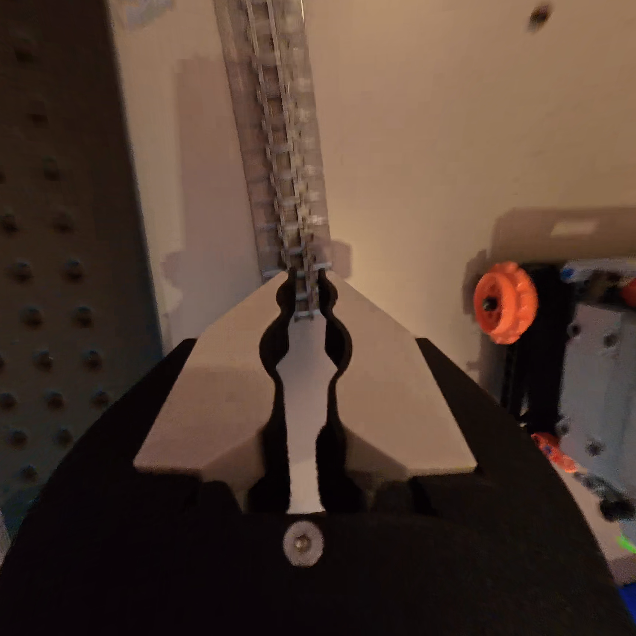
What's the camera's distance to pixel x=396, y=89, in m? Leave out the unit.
0.164

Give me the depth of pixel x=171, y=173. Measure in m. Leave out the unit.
0.165

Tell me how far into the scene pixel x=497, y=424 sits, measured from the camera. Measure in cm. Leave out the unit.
7.4

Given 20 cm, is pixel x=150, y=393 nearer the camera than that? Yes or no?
Yes.

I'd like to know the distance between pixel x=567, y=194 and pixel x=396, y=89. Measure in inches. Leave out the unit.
4.3

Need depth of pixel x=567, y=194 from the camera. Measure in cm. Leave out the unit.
18.7

